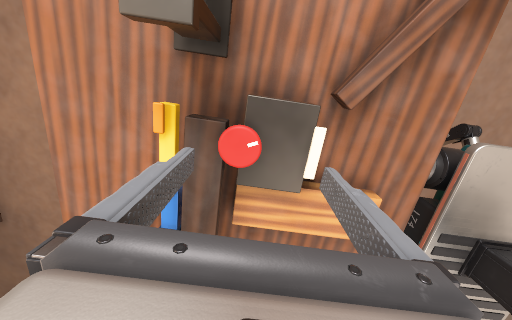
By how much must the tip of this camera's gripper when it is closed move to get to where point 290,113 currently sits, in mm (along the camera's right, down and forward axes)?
(39, -65, 44)

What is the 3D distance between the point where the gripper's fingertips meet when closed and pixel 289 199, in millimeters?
126

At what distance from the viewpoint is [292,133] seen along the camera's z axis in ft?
0.854

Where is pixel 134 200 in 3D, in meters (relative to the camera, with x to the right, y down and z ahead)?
(-0.063, 0.021, 0.108)

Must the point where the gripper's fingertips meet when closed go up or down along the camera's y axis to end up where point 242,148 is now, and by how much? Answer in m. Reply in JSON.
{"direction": "up", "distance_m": 0.022}

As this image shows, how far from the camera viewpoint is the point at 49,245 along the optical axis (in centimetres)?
7.4

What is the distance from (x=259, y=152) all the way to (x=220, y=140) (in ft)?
0.156

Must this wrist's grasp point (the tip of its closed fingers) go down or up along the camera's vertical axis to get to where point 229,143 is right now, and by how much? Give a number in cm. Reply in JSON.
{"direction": "up", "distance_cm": 2.8}

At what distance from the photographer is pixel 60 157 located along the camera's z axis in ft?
1.081

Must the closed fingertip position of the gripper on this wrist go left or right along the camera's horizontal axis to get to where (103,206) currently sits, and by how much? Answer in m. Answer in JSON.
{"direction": "left", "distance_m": 0.075}

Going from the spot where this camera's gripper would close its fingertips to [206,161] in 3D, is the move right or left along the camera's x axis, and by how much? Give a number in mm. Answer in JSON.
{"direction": "left", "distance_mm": 66}

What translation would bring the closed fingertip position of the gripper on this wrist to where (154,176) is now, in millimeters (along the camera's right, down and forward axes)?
(-68, 2, -74)

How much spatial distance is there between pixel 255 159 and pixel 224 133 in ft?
0.155

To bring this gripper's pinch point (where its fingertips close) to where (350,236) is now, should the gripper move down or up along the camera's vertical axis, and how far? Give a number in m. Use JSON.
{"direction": "down", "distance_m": 0.043}

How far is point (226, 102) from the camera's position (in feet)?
0.977

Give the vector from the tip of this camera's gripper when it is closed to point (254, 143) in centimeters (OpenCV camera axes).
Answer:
(-0.5, -2.8, 3.3)

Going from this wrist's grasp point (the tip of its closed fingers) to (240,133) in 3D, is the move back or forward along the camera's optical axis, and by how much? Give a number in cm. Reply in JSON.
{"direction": "forward", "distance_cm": 2.9}

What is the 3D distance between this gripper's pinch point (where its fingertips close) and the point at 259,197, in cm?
11.6

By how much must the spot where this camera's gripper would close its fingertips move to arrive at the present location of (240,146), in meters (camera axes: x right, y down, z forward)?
(-0.021, -0.025, 0.034)

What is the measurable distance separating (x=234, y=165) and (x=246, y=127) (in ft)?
0.158
